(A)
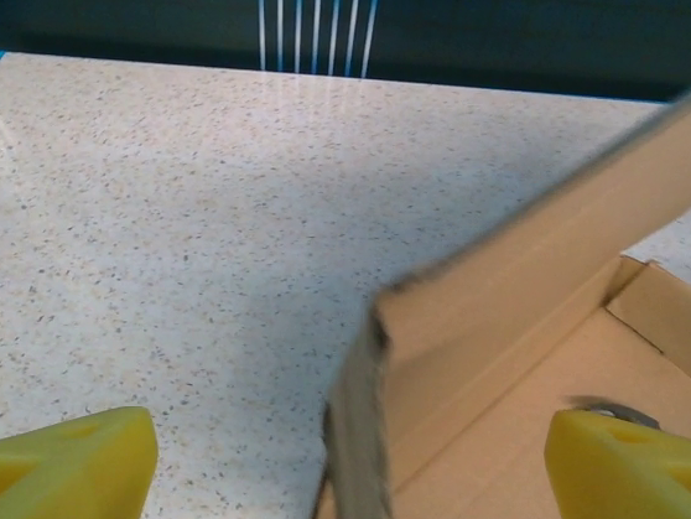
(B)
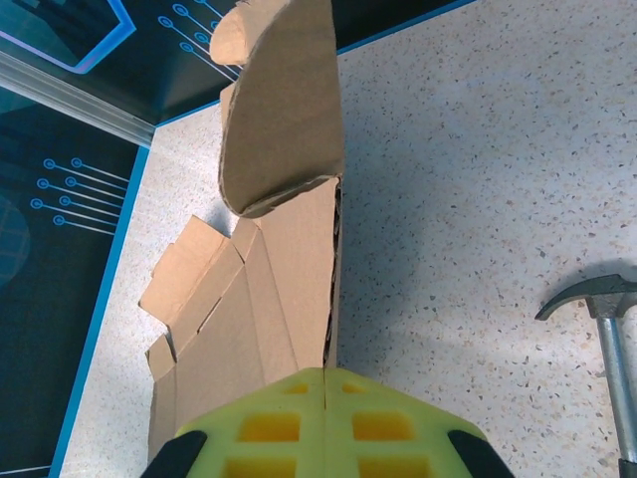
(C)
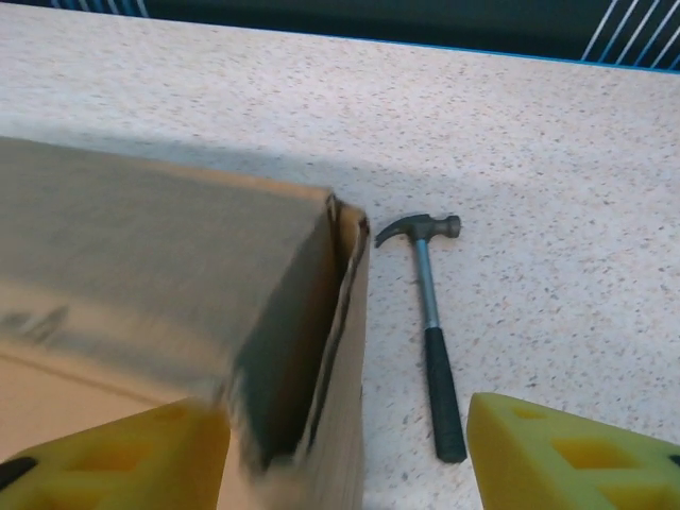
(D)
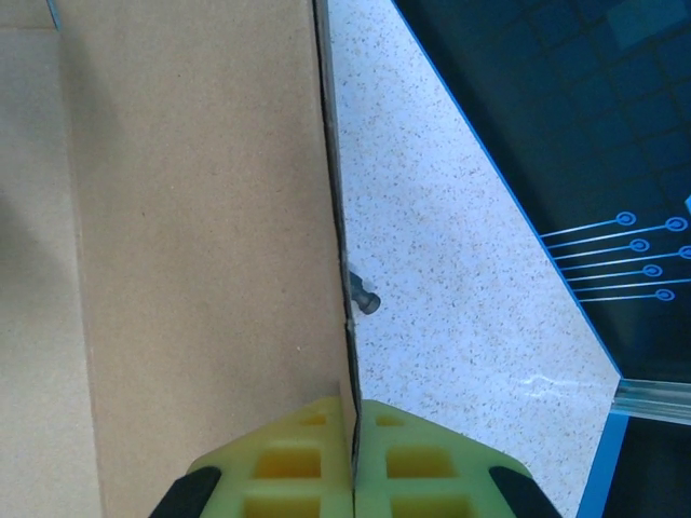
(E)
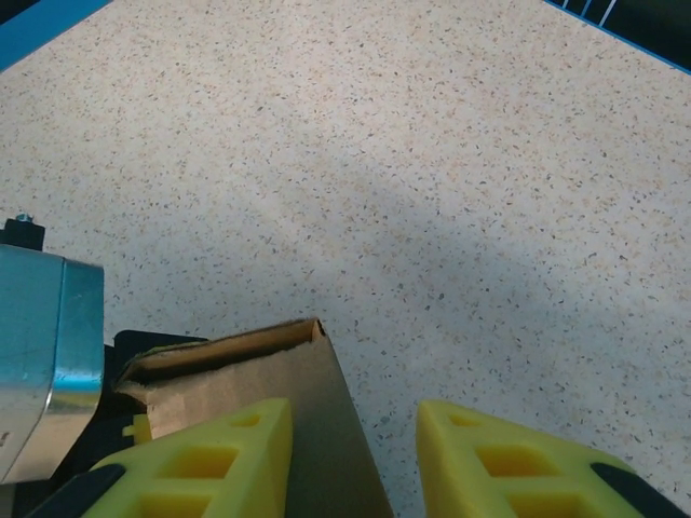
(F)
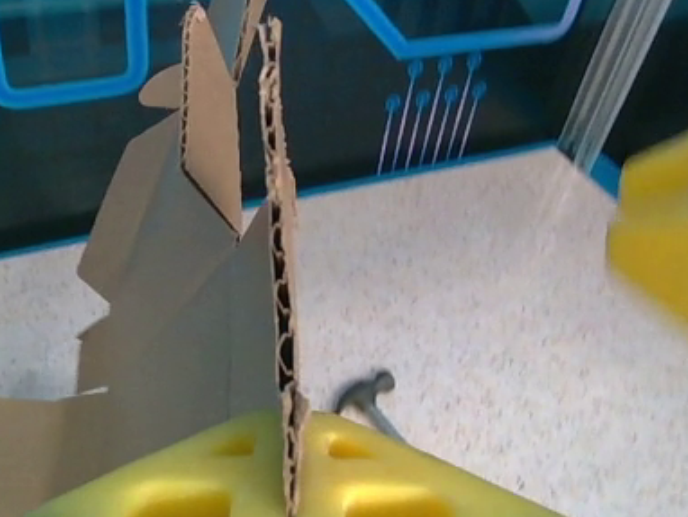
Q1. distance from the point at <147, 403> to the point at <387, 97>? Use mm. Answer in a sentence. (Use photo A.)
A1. The straight-line distance between the point at <147, 403> and the point at <387, 97> is 368 mm.

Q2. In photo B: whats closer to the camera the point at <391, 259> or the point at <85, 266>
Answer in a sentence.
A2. In the comparison between the point at <391, 259> and the point at <85, 266>, the closer to the camera is the point at <391, 259>.

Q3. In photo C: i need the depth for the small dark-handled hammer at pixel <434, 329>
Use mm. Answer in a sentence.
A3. The small dark-handled hammer at pixel <434, 329> lies at roughly 275 mm from the camera.

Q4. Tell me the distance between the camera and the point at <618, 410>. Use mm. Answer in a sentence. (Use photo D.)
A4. Along the camera's viewing axis, the point at <618, 410> is 567 mm out.

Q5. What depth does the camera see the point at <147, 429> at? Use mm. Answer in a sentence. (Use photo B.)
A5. The camera sees the point at <147, 429> at a depth of 491 mm.

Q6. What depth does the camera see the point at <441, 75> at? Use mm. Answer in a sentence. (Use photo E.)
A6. Measured from the camera, the point at <441, 75> is 343 mm away.

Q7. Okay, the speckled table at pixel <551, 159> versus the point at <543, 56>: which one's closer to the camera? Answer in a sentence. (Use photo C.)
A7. Comparing the speckled table at pixel <551, 159> and the point at <543, 56>, the smaller distance from the camera belongs to the speckled table at pixel <551, 159>.

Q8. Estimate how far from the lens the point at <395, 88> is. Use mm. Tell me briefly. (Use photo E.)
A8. The point at <395, 88> is at a depth of 341 mm.

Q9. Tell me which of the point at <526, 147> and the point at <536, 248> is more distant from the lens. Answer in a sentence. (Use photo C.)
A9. Depth comparison of the point at <526, 147> and the point at <536, 248>: the farther is the point at <526, 147>.

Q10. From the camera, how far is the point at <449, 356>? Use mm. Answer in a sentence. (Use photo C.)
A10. Looking through the camera, the point at <449, 356> is about 278 mm away.

